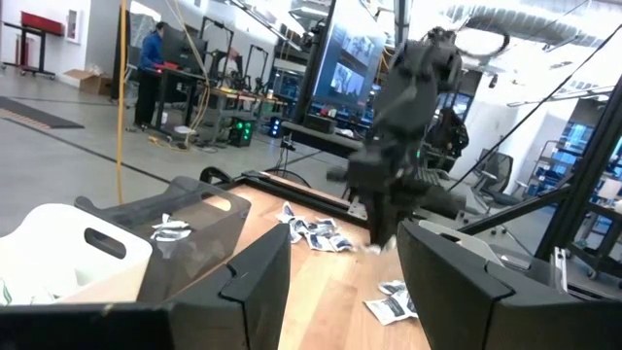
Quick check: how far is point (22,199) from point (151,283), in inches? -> 97.4 in
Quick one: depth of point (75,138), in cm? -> 349.3 cm
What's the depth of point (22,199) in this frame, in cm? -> 207.5 cm
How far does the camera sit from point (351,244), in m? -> 0.645 m
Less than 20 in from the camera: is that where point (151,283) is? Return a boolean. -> True
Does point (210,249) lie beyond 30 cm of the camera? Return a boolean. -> True
